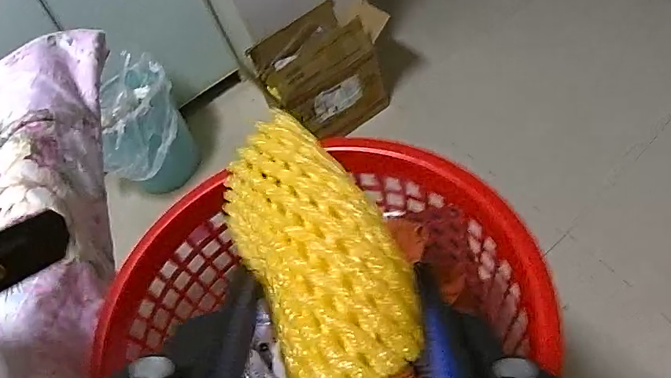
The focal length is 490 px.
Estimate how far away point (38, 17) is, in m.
1.01
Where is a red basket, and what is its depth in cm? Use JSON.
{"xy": [528, 276], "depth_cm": 17.1}
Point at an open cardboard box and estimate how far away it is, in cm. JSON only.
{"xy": [322, 77], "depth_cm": 107.5}
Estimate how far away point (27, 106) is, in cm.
36.2
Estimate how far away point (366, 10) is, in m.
1.12
